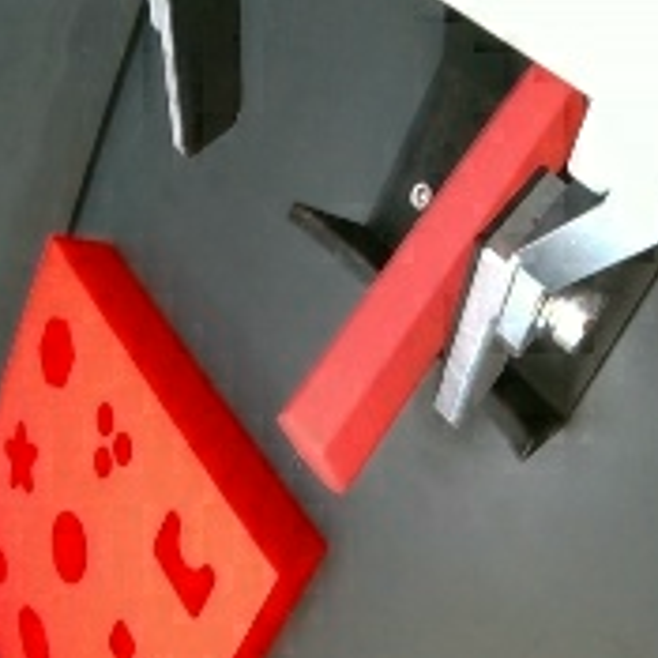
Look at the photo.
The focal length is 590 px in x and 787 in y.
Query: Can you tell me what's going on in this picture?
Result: A gripper with metal and black parts is by a long red faceted piece above a dark grey surface, with a red board of shaped holes at the lower left.
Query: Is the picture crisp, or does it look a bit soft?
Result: A bit soft and low-resolution
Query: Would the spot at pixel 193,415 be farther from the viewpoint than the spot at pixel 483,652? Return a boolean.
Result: True
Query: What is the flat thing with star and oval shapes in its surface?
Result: A red board with shaped cutouts
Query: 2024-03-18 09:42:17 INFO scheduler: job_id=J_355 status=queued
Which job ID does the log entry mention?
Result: J_355
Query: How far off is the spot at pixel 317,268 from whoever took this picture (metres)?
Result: 0.331 meters.
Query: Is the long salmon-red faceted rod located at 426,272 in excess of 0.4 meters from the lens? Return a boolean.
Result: False
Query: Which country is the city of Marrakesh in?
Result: Morocco
